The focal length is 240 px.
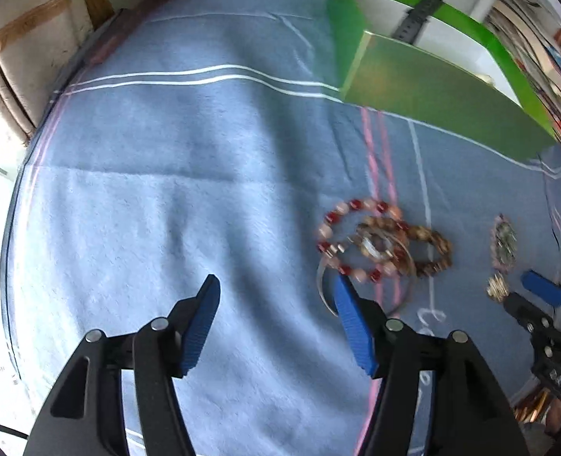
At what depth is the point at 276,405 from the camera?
0.401ft

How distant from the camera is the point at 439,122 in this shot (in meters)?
0.167

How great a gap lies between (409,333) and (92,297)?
0.629 ft

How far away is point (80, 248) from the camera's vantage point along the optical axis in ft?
0.442

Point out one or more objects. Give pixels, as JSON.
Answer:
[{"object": "silver bangle", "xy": [326, 293]}]

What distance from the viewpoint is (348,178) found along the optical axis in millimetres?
157

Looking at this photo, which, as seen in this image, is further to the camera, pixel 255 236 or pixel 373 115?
pixel 373 115

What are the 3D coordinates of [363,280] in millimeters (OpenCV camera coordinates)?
(53, 34, 143)

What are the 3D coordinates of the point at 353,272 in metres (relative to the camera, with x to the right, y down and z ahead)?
(0.046, 0.028, 0.144)

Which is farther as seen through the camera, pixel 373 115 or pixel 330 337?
pixel 373 115

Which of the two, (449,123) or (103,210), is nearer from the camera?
(103,210)

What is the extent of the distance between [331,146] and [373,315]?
0.121 meters

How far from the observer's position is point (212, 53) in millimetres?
172

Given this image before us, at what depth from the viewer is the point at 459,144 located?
0.566 feet

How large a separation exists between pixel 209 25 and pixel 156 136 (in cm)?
15.9

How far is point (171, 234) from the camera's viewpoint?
0.465ft

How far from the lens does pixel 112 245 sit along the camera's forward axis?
13.8cm

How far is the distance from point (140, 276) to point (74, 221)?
0.082 m
